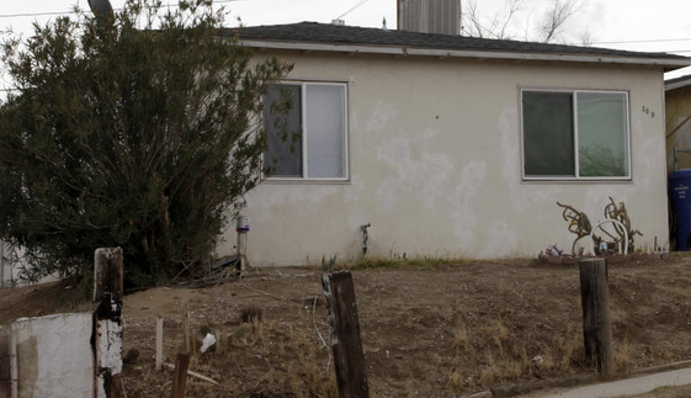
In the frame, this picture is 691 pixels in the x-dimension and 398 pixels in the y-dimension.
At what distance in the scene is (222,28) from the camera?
15.8m

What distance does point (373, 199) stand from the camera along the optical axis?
18152 mm

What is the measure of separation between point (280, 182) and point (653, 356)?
603 cm

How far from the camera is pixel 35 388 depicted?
1170cm

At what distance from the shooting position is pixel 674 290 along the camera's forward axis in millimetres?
15256

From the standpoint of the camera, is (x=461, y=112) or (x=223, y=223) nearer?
(x=223, y=223)

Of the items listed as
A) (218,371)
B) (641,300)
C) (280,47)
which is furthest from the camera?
(280,47)

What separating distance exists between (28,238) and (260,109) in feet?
9.85

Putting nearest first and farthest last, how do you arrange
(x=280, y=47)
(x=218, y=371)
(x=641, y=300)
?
(x=218, y=371) → (x=641, y=300) → (x=280, y=47)

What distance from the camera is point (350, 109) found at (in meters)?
18.2

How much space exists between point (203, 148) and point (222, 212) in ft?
3.94

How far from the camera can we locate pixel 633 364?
44.5ft

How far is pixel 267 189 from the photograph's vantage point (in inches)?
691

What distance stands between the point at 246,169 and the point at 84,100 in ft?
7.40

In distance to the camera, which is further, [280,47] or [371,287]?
[280,47]

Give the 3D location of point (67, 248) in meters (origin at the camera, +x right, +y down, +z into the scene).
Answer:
(-3.11, 0.55, 14.86)

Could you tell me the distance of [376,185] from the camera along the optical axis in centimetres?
1819

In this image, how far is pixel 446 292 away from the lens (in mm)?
14952

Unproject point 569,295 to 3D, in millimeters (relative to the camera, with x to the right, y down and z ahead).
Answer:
(2651, 1140, 15101)

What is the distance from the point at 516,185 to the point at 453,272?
2896mm

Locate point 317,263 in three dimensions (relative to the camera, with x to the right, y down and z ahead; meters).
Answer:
(-0.37, 0.87, 17.65)

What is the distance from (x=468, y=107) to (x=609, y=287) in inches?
192

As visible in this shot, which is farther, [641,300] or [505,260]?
[505,260]
